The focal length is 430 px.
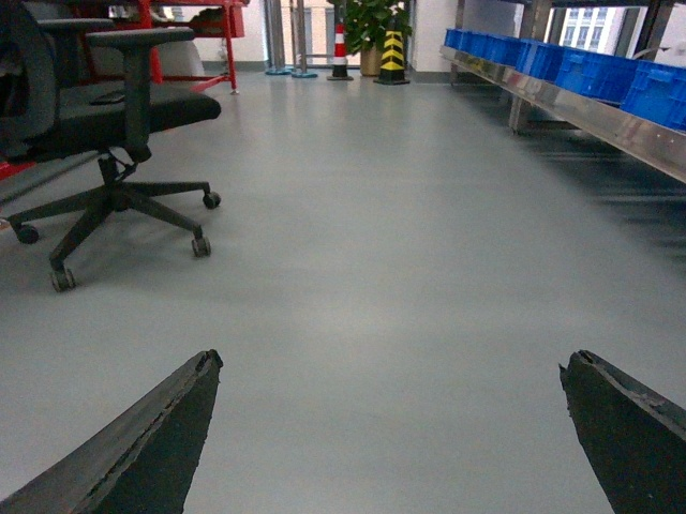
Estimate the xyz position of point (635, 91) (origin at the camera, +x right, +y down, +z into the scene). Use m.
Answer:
(0.897, -0.554, 1.353)

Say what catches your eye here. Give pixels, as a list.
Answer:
- cone [340, 48]

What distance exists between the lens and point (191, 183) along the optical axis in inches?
61.57

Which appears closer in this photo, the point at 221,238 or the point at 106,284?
the point at 106,284

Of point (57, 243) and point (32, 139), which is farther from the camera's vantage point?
point (57, 243)

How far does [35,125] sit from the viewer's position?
98.4 centimetres

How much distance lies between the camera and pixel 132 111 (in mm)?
1057

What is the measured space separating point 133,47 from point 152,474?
1.177 metres

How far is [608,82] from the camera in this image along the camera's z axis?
1523 millimetres

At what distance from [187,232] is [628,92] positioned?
151.7 cm

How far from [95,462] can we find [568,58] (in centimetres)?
203.1

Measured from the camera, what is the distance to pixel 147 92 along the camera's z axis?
1.067 metres

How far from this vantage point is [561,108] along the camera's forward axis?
169.2 cm

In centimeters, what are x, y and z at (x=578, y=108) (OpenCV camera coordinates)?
(83.4, -58.0, 157.3)

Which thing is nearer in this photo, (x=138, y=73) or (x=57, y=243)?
(x=138, y=73)

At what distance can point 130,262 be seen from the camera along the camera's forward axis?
1.268 m

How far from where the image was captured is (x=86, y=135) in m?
1.045

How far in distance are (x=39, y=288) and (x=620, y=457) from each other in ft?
4.586
